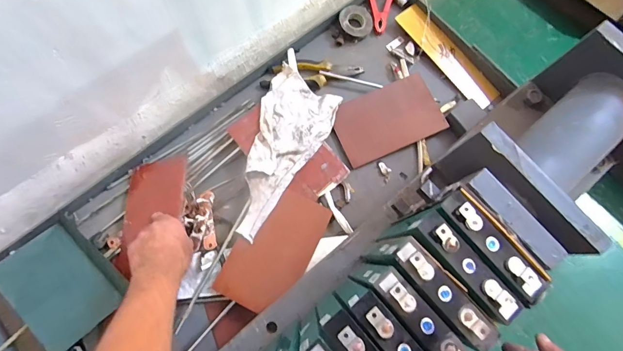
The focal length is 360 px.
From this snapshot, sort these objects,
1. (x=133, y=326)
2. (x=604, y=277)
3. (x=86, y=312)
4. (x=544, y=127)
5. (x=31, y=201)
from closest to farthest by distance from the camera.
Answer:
(x=133, y=326) < (x=544, y=127) < (x=86, y=312) < (x=31, y=201) < (x=604, y=277)

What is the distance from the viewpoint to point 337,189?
703 millimetres

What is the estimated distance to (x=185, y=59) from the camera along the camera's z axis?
1194mm

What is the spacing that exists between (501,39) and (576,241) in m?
1.479

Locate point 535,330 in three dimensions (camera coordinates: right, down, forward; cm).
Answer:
(81.7, 56.0, 132.2)

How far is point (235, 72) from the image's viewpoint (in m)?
1.374

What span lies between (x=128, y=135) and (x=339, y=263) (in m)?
1.027

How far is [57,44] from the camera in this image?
87.6cm

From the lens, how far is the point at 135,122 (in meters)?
1.285

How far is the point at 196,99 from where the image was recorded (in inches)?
52.64

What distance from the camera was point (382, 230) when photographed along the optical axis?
61.3 centimetres

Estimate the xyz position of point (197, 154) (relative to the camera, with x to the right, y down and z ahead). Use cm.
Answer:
(-22.6, -4.3, 71.5)

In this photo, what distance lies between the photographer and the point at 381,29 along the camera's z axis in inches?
30.71

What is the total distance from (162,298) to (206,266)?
0.225 meters

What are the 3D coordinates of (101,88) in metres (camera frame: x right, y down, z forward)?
(-0.640, -0.266, 1.086)

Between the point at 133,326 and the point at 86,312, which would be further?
the point at 86,312

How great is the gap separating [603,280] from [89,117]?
76.67 inches

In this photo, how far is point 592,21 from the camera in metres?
1.527

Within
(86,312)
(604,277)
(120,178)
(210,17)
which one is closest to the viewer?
(86,312)

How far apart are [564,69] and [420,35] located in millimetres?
292

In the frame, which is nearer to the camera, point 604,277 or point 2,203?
point 2,203

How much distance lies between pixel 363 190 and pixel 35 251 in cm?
59.9

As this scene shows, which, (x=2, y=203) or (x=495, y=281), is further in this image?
(x=2, y=203)
